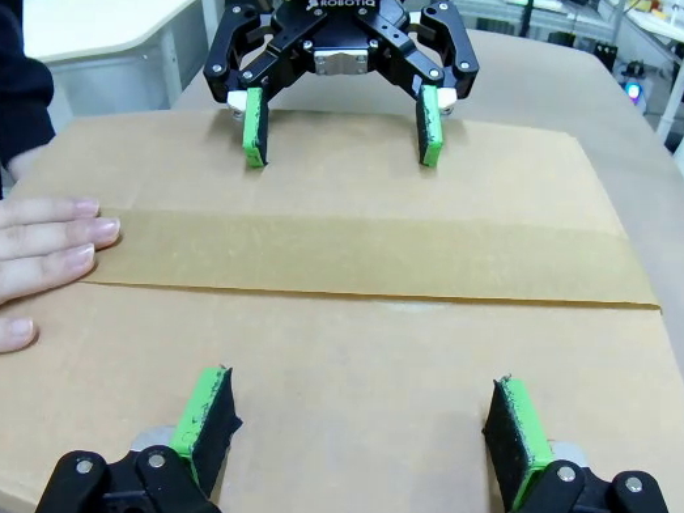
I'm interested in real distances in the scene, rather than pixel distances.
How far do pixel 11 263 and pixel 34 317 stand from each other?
0.028m

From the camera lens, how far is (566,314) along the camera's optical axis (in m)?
0.171

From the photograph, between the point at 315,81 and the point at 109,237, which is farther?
the point at 315,81

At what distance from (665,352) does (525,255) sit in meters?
0.078

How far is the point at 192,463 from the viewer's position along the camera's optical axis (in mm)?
101

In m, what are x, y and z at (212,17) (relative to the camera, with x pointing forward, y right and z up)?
(1.508, -0.456, 0.858)

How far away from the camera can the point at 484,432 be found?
136 mm

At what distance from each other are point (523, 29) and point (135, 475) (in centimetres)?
158.9

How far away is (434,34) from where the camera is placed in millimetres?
270

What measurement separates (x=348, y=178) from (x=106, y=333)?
140 mm

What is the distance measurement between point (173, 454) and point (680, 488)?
0.156 m

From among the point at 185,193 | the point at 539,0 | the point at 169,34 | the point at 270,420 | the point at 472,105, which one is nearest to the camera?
the point at 270,420

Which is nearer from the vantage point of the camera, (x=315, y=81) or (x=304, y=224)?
(x=304, y=224)

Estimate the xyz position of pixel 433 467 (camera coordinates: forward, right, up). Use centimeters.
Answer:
(13.0, 2.8, -6.3)

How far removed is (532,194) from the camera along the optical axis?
0.229m

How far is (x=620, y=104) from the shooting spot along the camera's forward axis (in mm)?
548

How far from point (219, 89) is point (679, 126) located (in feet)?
7.430

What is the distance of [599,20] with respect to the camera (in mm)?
1326

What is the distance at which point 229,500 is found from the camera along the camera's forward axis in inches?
4.79

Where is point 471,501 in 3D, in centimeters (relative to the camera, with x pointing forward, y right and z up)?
(12.1, 3.8, -7.1)

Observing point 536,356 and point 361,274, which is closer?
point 536,356

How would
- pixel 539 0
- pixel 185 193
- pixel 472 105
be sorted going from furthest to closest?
pixel 539 0, pixel 472 105, pixel 185 193

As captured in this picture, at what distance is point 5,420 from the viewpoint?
0.433 ft
